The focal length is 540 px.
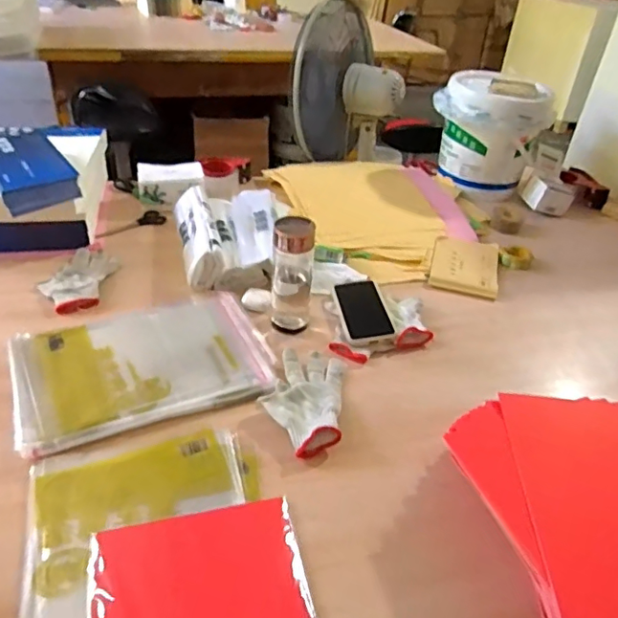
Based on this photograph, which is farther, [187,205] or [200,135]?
[200,135]

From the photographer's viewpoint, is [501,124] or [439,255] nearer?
[439,255]

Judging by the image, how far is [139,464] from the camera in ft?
2.168

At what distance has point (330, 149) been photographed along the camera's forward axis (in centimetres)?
164.7

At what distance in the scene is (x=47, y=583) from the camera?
0.543 metres

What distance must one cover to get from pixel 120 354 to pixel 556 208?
3.529ft

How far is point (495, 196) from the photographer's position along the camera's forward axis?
54.01 inches

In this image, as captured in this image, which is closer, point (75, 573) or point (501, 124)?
point (75, 573)

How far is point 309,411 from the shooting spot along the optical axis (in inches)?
28.92

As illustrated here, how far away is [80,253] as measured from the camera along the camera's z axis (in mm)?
1023

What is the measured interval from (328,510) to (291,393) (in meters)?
0.177

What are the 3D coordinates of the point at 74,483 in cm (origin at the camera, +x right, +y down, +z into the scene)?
(-27.5, 20.5, 63.2)

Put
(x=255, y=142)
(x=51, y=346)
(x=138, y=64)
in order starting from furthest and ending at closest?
(x=255, y=142), (x=138, y=64), (x=51, y=346)

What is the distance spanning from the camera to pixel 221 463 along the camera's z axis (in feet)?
2.204

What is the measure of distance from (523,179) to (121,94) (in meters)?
1.722

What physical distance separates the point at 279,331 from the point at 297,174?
0.566 metres

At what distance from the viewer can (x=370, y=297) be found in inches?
37.35

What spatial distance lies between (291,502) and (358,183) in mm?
867

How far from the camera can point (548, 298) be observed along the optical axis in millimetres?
1054

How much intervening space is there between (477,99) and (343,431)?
3.096 feet

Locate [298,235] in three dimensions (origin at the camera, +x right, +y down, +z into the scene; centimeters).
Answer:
(-1.5, -10.9, 80.7)

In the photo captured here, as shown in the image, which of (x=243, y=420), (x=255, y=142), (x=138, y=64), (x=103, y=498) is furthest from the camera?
(x=255, y=142)

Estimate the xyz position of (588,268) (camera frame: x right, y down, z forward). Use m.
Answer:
(0.582, -0.085, 1.123)
